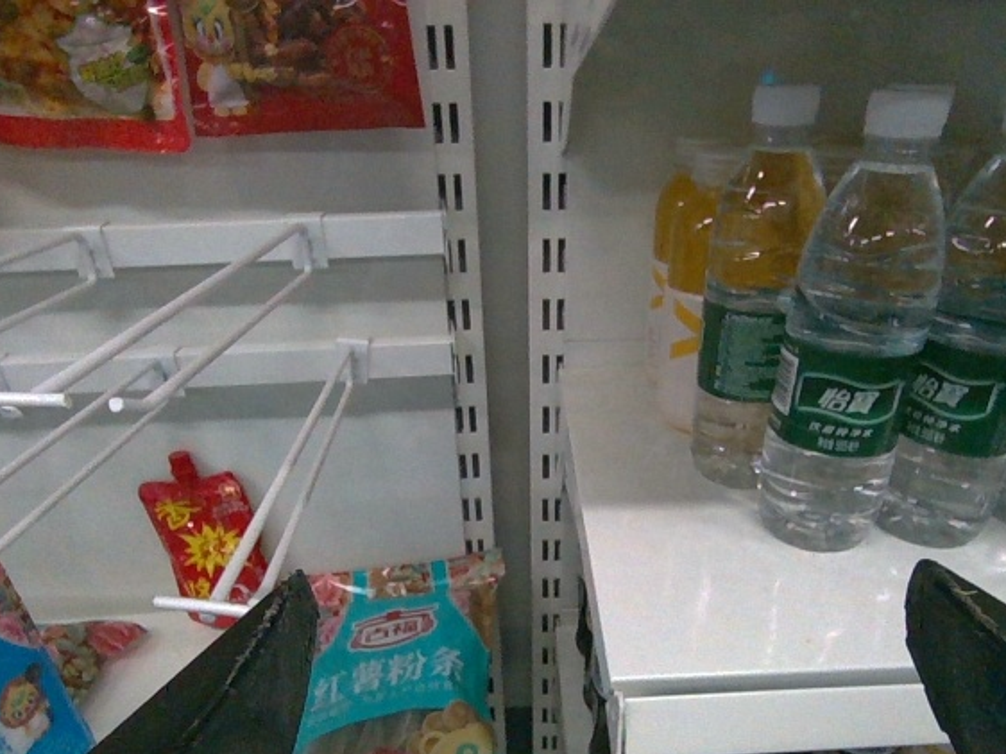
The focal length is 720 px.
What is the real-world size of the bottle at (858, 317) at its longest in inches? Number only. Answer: 8.8
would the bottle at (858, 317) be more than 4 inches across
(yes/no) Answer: no
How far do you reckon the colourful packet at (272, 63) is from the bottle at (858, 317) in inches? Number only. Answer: 14.6
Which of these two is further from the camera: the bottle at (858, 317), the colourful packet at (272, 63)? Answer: colourful packet
